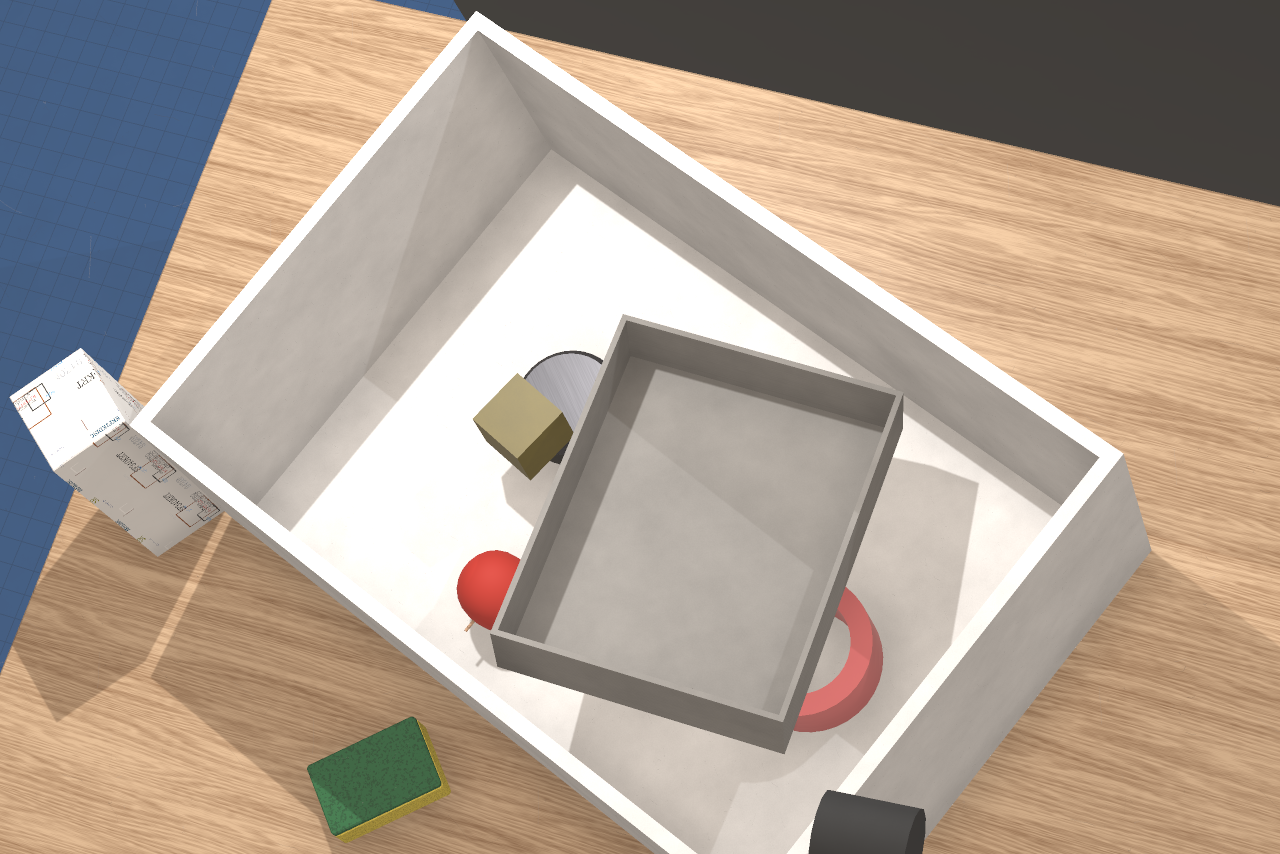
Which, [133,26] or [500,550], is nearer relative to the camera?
[500,550]

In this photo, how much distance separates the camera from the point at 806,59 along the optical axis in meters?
2.990

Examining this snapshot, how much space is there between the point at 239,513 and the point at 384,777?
24.1cm

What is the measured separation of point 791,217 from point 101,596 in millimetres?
621

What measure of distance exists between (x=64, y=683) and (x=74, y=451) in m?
0.257

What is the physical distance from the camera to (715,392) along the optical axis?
249.5 centimetres

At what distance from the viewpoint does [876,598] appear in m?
2.475

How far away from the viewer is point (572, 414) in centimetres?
254.3

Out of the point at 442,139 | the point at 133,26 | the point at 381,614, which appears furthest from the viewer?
the point at 133,26

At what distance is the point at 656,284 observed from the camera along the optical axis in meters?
2.602

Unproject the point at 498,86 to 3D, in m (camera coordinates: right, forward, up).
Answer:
(-0.108, 2.537, 0.260)

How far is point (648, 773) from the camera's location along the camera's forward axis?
2.470 m

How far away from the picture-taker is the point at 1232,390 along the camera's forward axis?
97.20 inches

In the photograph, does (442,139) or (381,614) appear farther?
(442,139)

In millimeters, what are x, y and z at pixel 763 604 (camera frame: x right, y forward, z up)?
(89, 2406, -129)

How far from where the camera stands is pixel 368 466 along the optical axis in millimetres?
2607

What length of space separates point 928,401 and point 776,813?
1.071 feet
